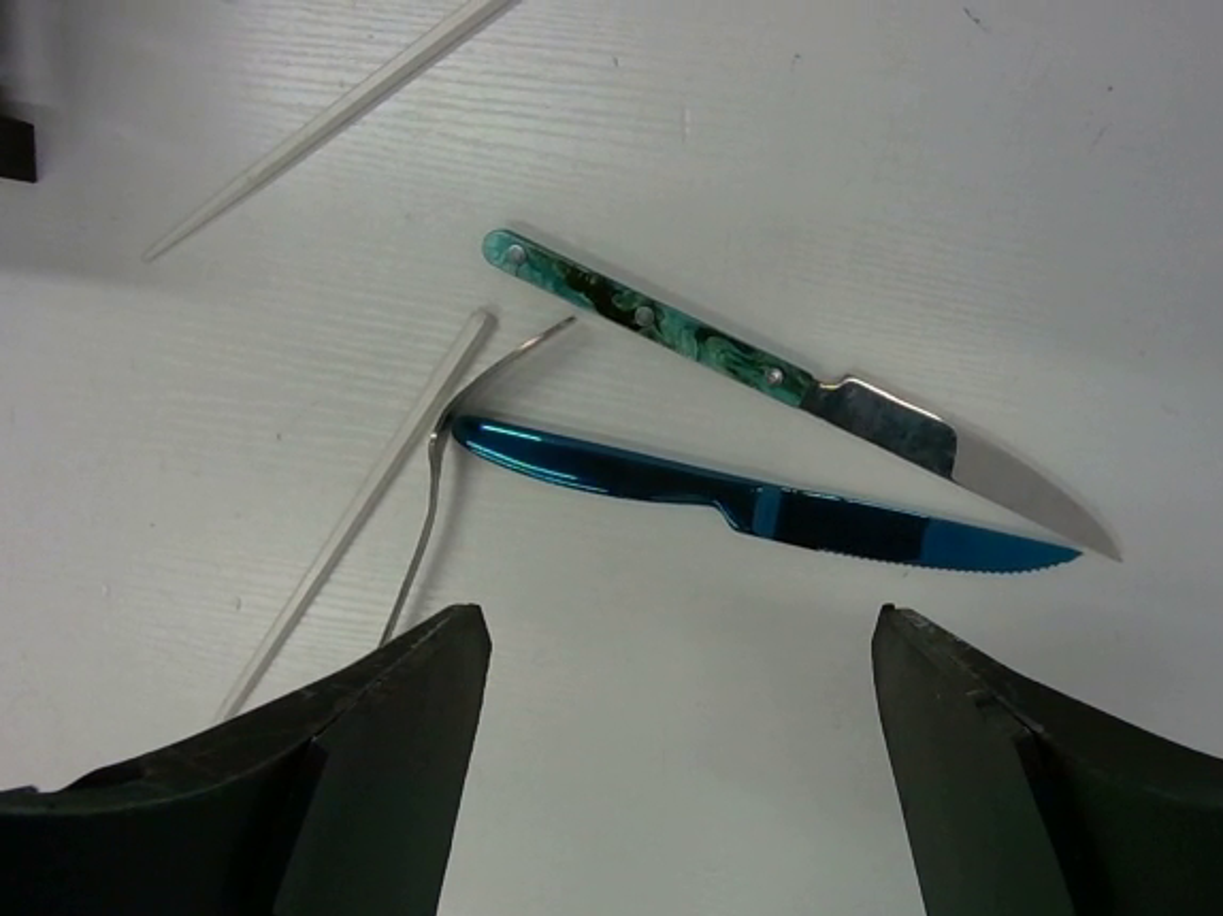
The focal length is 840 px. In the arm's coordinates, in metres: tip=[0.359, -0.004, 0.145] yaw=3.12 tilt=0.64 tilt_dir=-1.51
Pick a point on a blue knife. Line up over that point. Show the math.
Blue knife: at (793, 516)
Where the gripper would land: (706, 481)
Error right in the picture ≈ 0.030 m
Error up in the picture ≈ -0.012 m
Picture right, in the arm's axes = (cos(yaw), sin(yaw)) = (cos(3.12), sin(3.12)) = (-1.000, 0.022)
Picture up, in the arm's axes = (-sin(yaw), cos(yaw)) = (-0.022, -1.000)
Move = error right × picture right + error up × picture up = 0.030 × (-1.000, 0.022) + (-0.012) × (-0.022, -1.000) = (-0.030, 0.013) m
New position = tip + move = (0.359, -0.004) + (-0.030, 0.013) = (0.329, 0.009) m
Distance to move = √((-0.030)² + 0.013²) = 0.033 m
Lined up already (within 0.02 m)? 0.033 ≥ 0.02, so no
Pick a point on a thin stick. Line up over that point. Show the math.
Thin stick: at (363, 94)
Where the gripper would land: (706, 481)
Error right in the picture ≈ -0.109 m
Error up in the picture ≈ 0.126 m
Picture right, in the arm's axes = (cos(yaw), sin(yaw)) = (cos(3.12), sin(3.12)) = (-1.000, 0.022)
Picture up, in the arm's axes = (-sin(yaw), cos(yaw)) = (-0.022, -1.000)
Move = error right × picture right + error up × picture up = -0.109 × (-1.000, 0.022) + 0.126 × (-0.022, -1.000) = (0.106, -0.128) m
New position = tip + move = (0.359, -0.004) + (0.106, -0.128) = (0.465, -0.132) m
Distance to move = √(0.106² + (-0.128)²) = 0.166 m
Lined up already (within 0.02 m)? 0.166 ≥ 0.02, so no
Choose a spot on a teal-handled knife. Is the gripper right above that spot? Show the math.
Teal-handled knife: at (940, 446)
Where the gripper would land: (706, 481)
Error right in the picture ≈ 0.078 m
Error up in the picture ≈ 0.012 m
Picture right, in the arm's axes = (cos(yaw), sin(yaw)) = (cos(3.12), sin(3.12)) = (-1.000, 0.022)
Picture up, in the arm's axes = (-sin(yaw), cos(yaw)) = (-0.022, -1.000)
Move = error right × picture right + error up × picture up = 0.078 × (-1.000, 0.022) + 0.012 × (-0.022, -1.000) = (-0.078, -0.010) m
New position = tip + move = (0.359, -0.004) + (-0.078, -0.010) = (0.281, -0.014) m
Distance to move = √((-0.078)² + (-0.010)²) = 0.079 m
Lined up (within 0.02 m)? 0.079 ≥ 0.02, so no
